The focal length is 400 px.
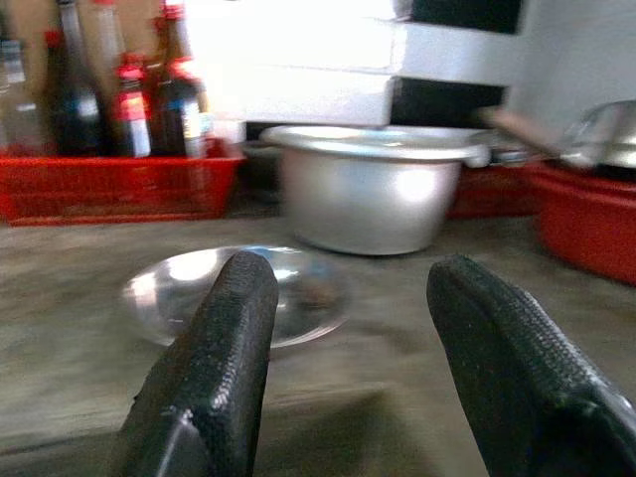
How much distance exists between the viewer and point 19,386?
235 mm

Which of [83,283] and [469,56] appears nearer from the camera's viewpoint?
[83,283]

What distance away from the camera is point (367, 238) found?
432mm

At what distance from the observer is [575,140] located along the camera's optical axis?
0.46 metres

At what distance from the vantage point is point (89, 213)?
49.8 cm

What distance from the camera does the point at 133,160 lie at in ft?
1.55

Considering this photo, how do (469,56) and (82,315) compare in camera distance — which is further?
(469,56)

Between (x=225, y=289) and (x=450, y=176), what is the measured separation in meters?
0.39

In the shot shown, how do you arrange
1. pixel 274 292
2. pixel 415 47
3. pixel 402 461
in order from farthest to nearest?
pixel 415 47 > pixel 402 461 > pixel 274 292

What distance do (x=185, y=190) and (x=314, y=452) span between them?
37.3 centimetres

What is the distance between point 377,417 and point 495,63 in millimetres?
837

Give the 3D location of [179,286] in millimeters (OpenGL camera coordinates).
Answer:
(-112, -40, -328)

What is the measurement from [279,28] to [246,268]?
720 mm

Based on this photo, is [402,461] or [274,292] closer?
[274,292]

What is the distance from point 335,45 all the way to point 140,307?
24.81 inches

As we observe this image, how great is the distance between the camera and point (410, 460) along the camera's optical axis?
0.715 ft

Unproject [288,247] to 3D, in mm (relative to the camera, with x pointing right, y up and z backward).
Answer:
(-30, -12, -467)

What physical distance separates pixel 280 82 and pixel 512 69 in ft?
1.69

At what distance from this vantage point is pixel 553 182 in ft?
1.46

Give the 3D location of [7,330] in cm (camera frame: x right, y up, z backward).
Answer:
(-22.0, -6.6, -28.4)

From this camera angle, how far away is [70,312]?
310mm

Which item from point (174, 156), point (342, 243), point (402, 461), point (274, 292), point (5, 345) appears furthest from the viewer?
point (174, 156)

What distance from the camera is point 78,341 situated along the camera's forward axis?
27.6 cm
